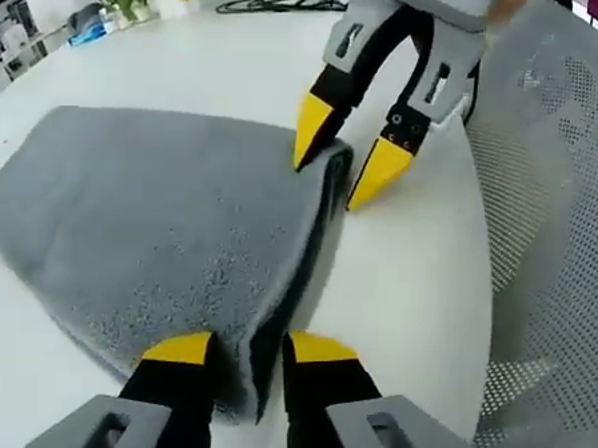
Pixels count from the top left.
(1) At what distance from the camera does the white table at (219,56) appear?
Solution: About 31.0cm
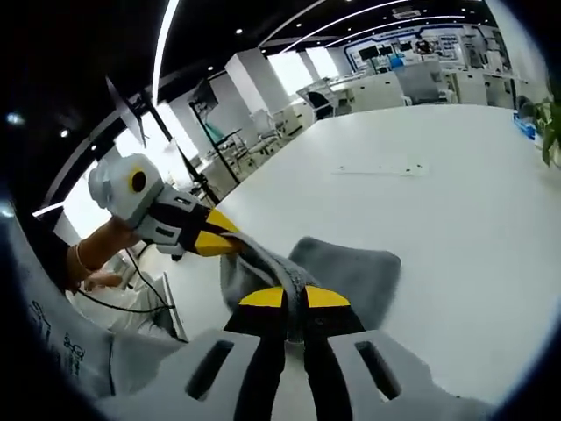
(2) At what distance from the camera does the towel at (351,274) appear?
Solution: About 26.0cm
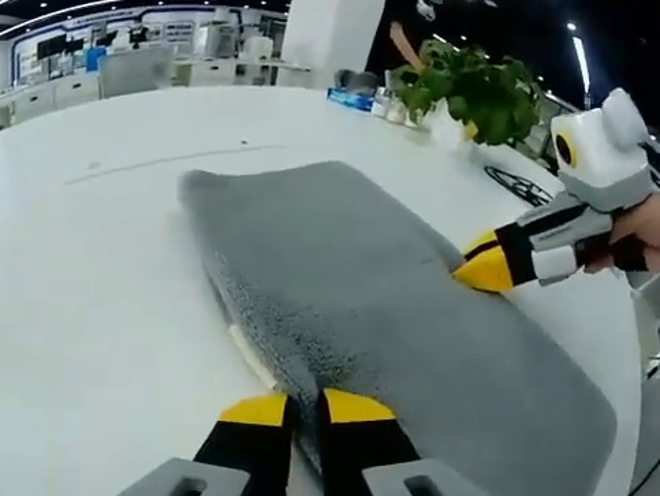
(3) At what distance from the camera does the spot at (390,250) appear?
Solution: About 19.5cm
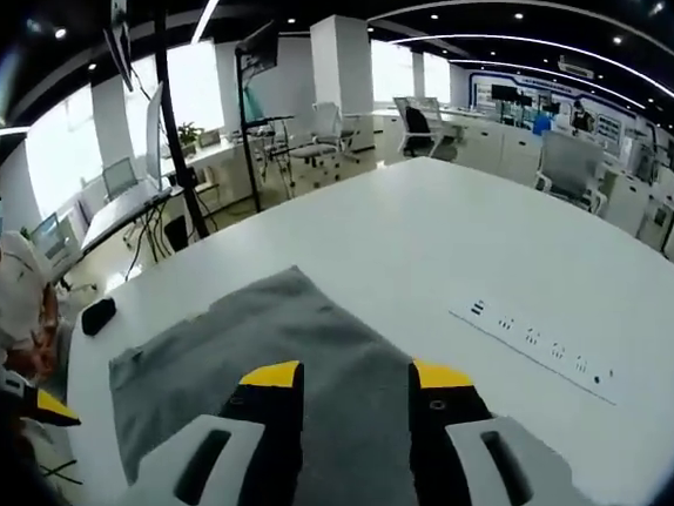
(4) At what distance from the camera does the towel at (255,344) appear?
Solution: About 26.1cm
